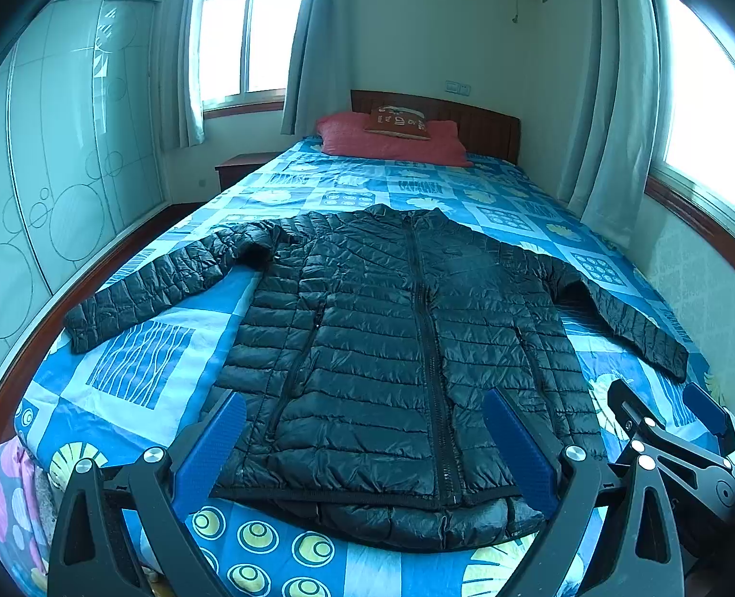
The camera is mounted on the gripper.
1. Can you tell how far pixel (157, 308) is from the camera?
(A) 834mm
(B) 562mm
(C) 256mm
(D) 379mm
D
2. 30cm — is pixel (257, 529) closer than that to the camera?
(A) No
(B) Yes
B
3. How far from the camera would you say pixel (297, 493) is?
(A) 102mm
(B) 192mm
B
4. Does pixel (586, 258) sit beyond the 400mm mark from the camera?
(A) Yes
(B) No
A
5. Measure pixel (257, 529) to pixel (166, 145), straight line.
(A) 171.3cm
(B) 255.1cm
B
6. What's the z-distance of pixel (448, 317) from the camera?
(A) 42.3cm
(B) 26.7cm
A
